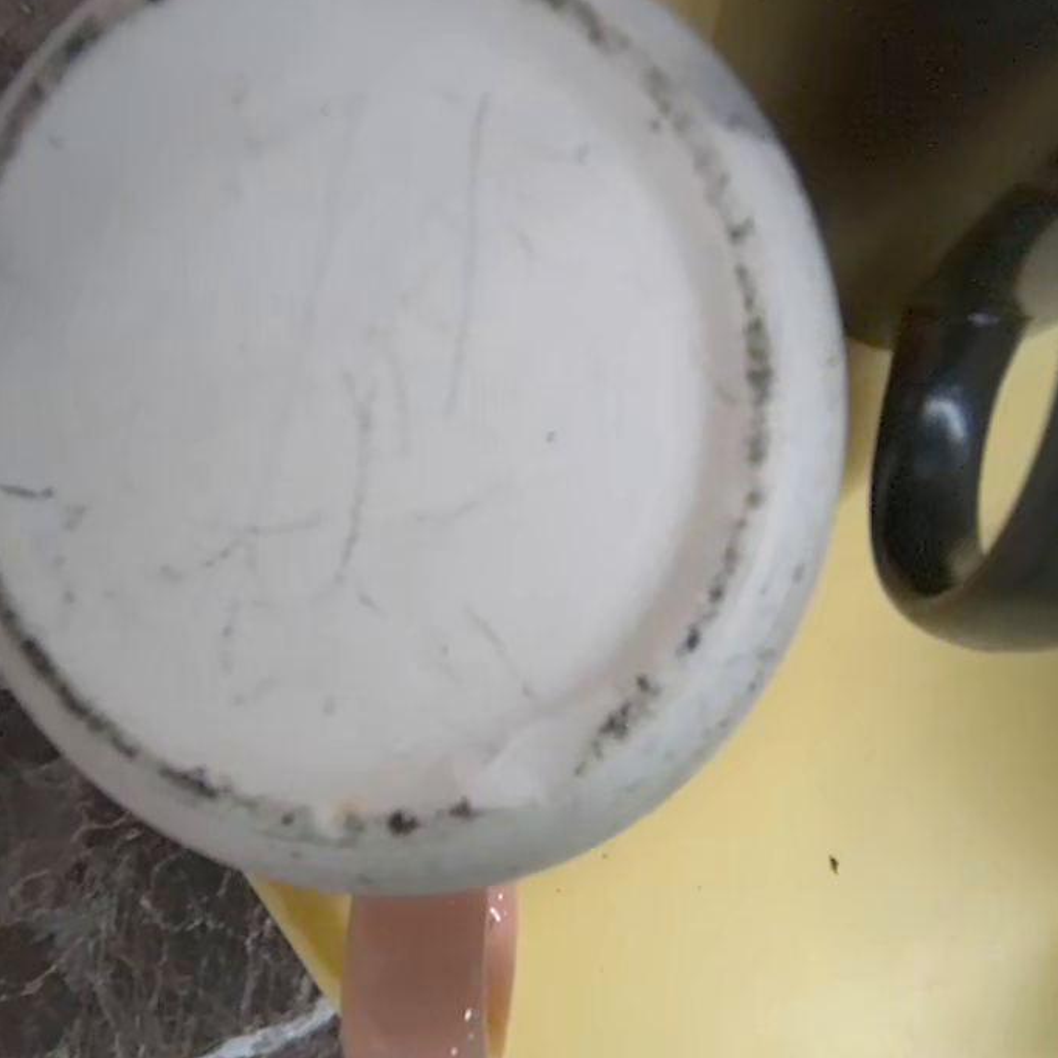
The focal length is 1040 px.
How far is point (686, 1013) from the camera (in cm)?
17.9
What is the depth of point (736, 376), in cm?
8.2
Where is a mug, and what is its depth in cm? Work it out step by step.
Pixel: (385, 363)
Edge pixels: (102, 789), (657, 3)
Size in pixels = √((657 - 102)² + (789 - 3)²) = 962 px
True size ≈ 7.5 cm
Distance = focal length × true size / size in pixels = 1040 × 7.5 / 962 = 8.1 cm
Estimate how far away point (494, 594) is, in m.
0.08
